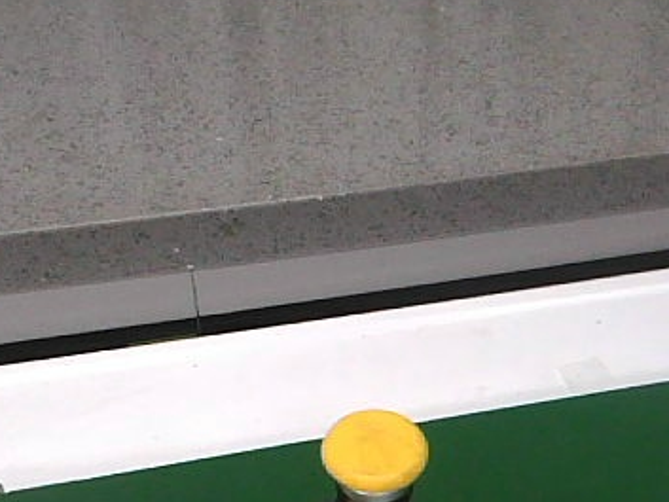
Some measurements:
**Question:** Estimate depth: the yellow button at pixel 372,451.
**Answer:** 0.311 m

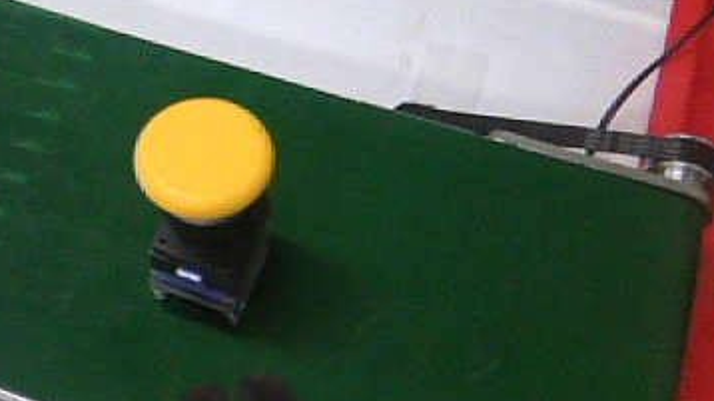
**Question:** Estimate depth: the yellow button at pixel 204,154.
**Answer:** 0.264 m

